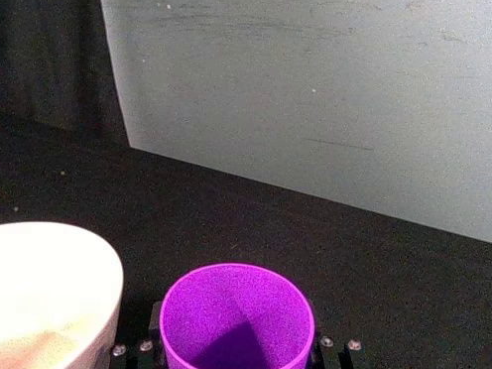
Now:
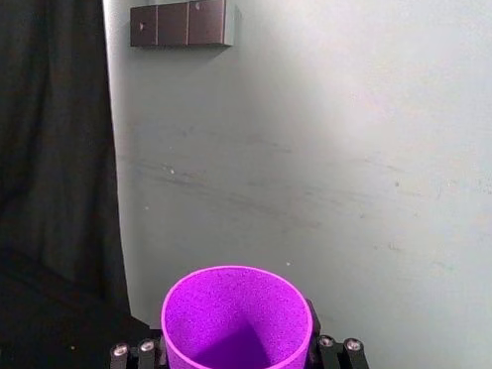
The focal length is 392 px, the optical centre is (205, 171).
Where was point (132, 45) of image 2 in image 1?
out of view
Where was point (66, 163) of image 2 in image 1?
[42, 7]
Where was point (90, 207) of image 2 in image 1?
[78, 61]
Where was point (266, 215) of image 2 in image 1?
[284, 34]
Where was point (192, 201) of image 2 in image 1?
[195, 38]
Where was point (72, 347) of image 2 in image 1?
[62, 174]
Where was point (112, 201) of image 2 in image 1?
[102, 50]
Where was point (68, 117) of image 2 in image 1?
out of view
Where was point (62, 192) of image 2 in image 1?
[43, 45]
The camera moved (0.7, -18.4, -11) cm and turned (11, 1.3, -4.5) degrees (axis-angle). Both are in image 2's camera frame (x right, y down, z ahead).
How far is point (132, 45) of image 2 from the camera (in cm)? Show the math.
Match in image 1: out of view, so can't triangulate
Depth ≈ 90.8 cm
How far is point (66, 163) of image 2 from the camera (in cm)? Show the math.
Match in image 1: (42, 7)
Lens distortion: small
Corrected for the turn = (42, 7) rotated by (-11, -1.3, 4.5) degrees = (52, 77)
Disparity in y = 77 - 163 = -86 px
Pixels from centre = 77 - 171 = -94 px
Depth = (focal length * move down - pixels from centre * move ahead) / disparity = (392 * (-18.4) - (-94) * (-11)) / (-86) = (-7212.8 - 1034) / (-86) = -8246.8 / (-86) = 95.9 cm
